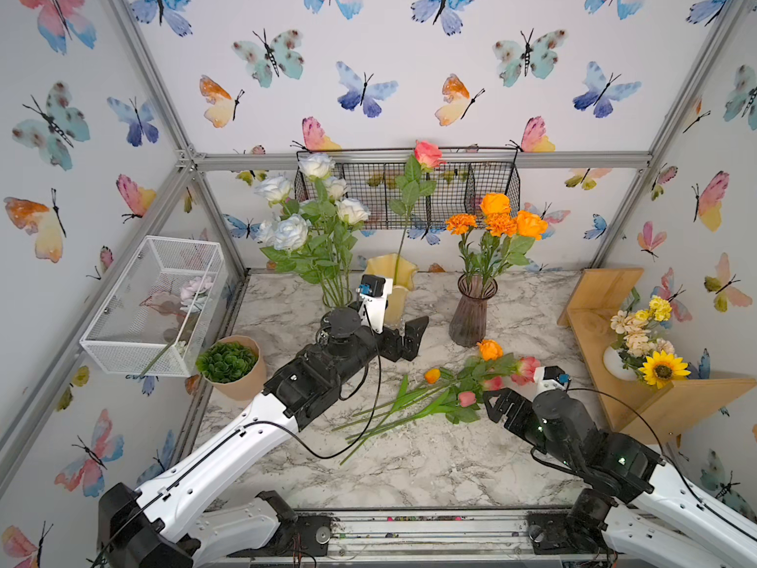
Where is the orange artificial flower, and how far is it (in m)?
(530, 226), 0.814 m
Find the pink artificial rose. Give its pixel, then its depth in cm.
(414, 181), 85.2 cm
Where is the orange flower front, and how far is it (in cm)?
(497, 224), 81.9 cm
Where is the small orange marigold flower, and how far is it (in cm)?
(458, 224), 84.9 cm
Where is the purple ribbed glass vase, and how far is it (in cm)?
(468, 323), 99.7 cm
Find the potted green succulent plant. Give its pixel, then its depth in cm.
(235, 366), 87.7 cm
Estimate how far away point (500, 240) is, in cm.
87.4
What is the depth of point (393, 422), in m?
0.91
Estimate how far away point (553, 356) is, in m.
1.03
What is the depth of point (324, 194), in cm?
79.9
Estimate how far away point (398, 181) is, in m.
0.87
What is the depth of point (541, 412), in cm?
56.4
